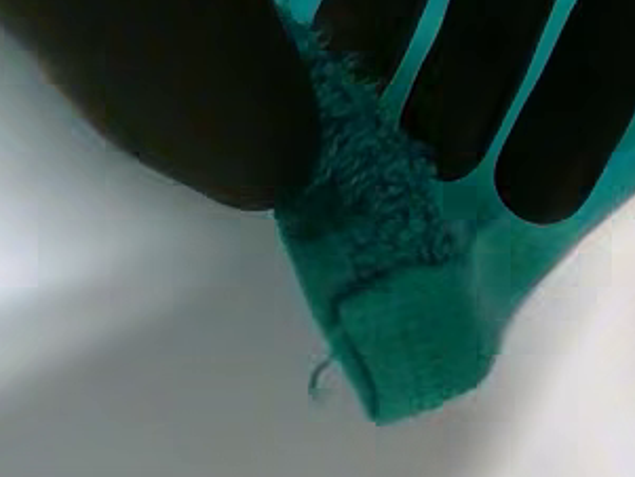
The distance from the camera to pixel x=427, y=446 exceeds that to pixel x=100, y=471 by 0.036 m.
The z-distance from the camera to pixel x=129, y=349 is 0.183 m.
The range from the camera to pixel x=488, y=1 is 0.129 m.
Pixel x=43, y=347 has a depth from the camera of 0.176 m.
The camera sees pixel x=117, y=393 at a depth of 0.177 m.
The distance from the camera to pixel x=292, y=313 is 0.203 m.
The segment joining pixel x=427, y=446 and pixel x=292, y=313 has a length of 0.047 m.
